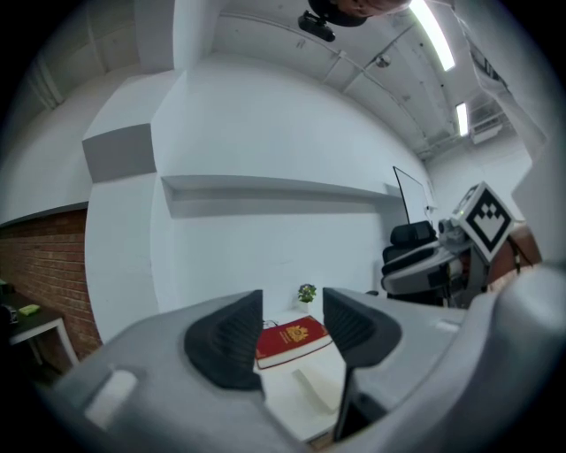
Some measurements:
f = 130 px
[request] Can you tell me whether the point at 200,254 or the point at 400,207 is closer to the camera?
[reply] point at 200,254
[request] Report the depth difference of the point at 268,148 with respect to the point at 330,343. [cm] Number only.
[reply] 26.3
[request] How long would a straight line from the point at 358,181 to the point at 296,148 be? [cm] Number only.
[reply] 51.4
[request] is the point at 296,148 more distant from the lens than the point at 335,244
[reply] no
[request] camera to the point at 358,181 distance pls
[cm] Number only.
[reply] 88.1
